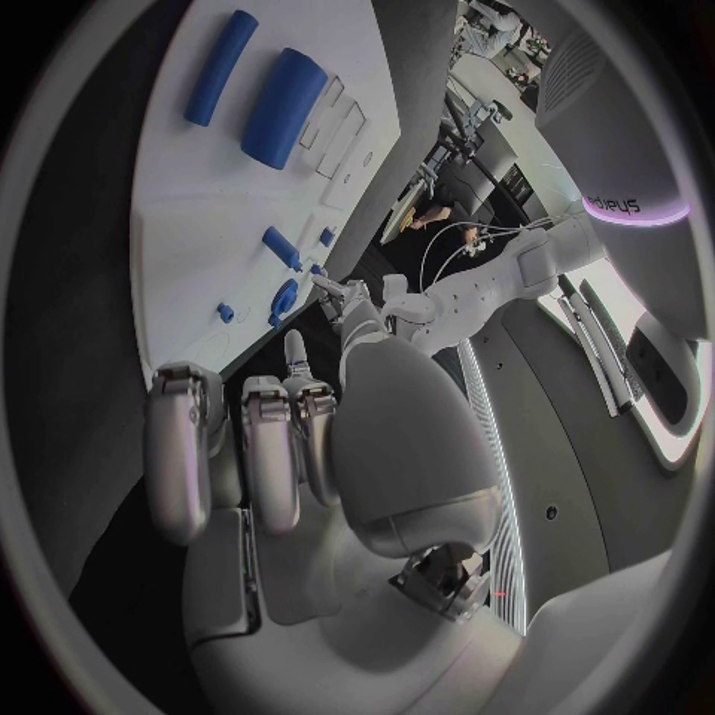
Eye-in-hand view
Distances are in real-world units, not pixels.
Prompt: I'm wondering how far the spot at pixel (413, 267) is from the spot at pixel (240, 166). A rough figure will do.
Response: 295 centimetres

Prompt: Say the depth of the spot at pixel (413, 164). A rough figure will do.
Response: 52 centimetres

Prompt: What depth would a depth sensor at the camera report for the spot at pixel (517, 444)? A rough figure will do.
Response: 123 centimetres

